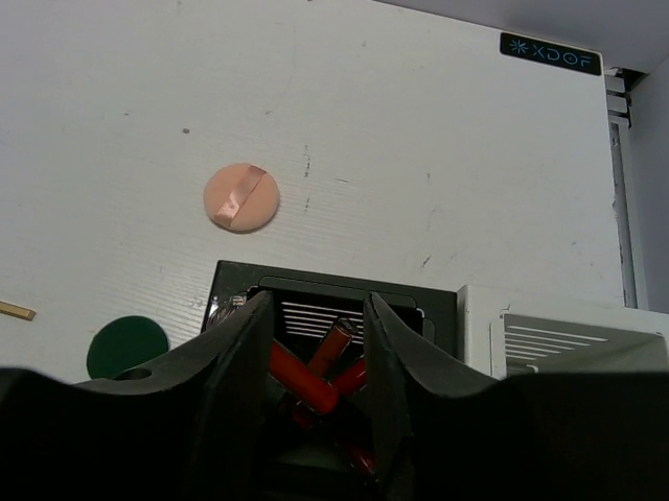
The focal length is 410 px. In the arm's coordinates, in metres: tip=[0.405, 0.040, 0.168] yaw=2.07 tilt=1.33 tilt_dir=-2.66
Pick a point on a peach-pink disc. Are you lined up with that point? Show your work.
Peach-pink disc: pixel (258, 208)
Going straight down, the gripper lands at: (312, 343)
Offset right in the picture: about -0.044 m
Offset up in the picture: about 0.122 m
Picture right, in the arm's axes = (cos(yaw), sin(yaw)) = (cos(2.07), sin(2.07)) = (-0.479, 0.878)
Picture up, in the arm's axes = (-sin(yaw), cos(yaw)) = (-0.878, -0.479)
Move = offset right * picture right + offset up * picture up = -0.044 * (-0.479, 0.878) + 0.122 * (-0.878, -0.479) = (-0.086, -0.097) m
Target = tip + move = (0.405, 0.040) + (-0.086, -0.097) = (0.319, -0.057) m
Length of the move = sqrt((-0.086)^2 + (-0.097)^2) = 0.130 m
Lined up (within 0.02 m)? 0.130 >= 0.02, so no
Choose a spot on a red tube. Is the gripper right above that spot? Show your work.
Red tube: pixel (289, 371)
Going straight down, the gripper lands at: (312, 343)
Offset right in the picture: about -0.010 m
Offset up in the picture: about -0.020 m
Picture right, in the arm's axes = (cos(yaw), sin(yaw)) = (cos(2.07), sin(2.07)) = (-0.479, 0.878)
Picture up, in the arm's axes = (-sin(yaw), cos(yaw)) = (-0.878, -0.479)
Move = offset right * picture right + offset up * picture up = -0.010 * (-0.479, 0.878) + (-0.020) * (-0.878, -0.479) = (0.022, 0.001) m
Target = tip + move = (0.405, 0.040) + (0.022, 0.001) = (0.427, 0.041) m
Length of the move = sqrt(0.022^2 + 0.001^2) = 0.022 m
Lined up (within 0.02 m)? 0.022 >= 0.02, so no
